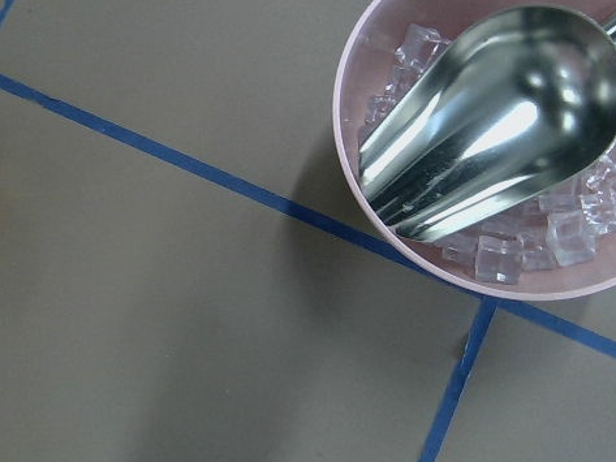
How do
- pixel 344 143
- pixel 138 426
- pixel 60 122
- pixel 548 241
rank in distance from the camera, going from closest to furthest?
pixel 344 143
pixel 548 241
pixel 138 426
pixel 60 122

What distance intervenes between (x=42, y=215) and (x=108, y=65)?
0.385ft

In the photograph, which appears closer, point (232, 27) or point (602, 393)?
point (602, 393)

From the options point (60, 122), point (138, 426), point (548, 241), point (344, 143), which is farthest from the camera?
point (60, 122)

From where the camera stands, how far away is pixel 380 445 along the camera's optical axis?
388 mm

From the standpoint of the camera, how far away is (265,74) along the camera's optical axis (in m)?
0.428

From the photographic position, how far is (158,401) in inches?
15.34

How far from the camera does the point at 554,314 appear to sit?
405 millimetres

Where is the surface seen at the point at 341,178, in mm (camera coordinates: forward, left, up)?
(416, -23, 36)

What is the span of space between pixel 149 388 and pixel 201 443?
0.049 metres

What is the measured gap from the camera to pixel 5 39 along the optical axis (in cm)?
42.9

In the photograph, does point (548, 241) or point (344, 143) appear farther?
point (548, 241)

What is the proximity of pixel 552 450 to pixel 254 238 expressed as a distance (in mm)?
234

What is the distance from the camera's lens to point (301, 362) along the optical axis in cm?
39.6

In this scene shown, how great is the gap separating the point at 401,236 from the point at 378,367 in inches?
3.85

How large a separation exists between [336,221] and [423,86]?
0.111 metres

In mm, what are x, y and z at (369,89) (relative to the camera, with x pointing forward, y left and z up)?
(374, -38, 88)

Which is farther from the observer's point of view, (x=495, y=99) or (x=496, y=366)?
(x=496, y=366)

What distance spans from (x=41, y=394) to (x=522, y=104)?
0.347 meters

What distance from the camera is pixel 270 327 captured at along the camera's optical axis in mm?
399

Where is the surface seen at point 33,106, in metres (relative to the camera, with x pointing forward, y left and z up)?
(0.421, 0.197, 0.090)

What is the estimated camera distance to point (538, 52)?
0.335 m

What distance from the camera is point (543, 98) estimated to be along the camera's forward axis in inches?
13.32
